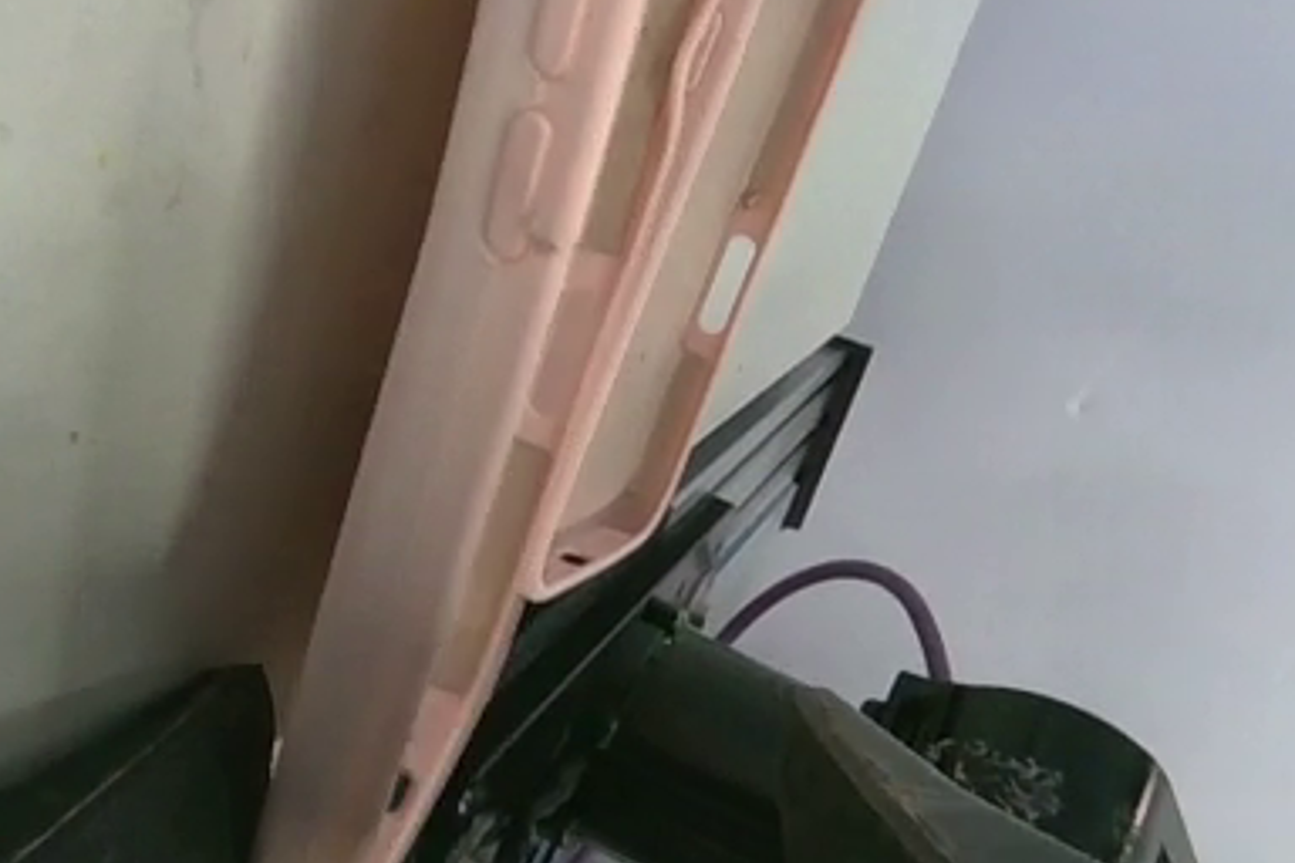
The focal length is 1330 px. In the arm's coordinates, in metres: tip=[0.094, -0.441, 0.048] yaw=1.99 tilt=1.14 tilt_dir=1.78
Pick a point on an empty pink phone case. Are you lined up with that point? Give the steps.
Empty pink phone case: at (568, 237)
Where the gripper would land, going straight down: (290, 605)
Offset right in the picture: about 0.021 m
Offset up in the picture: about 0.054 m
Picture right, in the arm's axes = (cos(yaw), sin(yaw)) = (cos(1.99), sin(1.99)) = (-0.407, 0.913)
Picture up, in the arm's axes = (-sin(yaw), cos(yaw)) = (-0.913, -0.407)
Move = offset right * picture right + offset up * picture up = 0.021 * (-0.407, 0.913) + 0.054 * (-0.913, -0.407) = (-0.058, -0.003) m
New position = tip + move = (0.094, -0.441) + (-0.058, -0.003) = (0.036, -0.444) m
Length of the move = sqrt((-0.058)^2 + (-0.003)^2) = 0.058 m
Lined up (within 0.02 m)? 0.058 >= 0.02, so no
